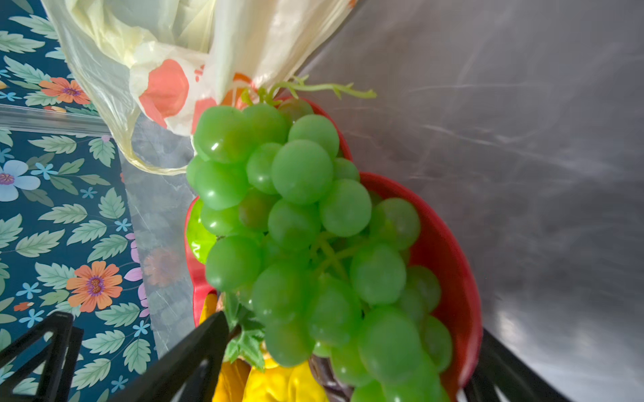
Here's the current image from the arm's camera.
The spot at 513,51 and the spot at 119,336: which one is nearer to the camera?
The spot at 513,51
What distance separates the spot at 567,329 from the camera, in inches? No need to be exact.
4 in
depth from camera for the spot at 557,81
I need it in inches. No need to be exact.
3 in
Depth to the spot at 557,168, please. I need it in inches. No need to be exact.
4 in
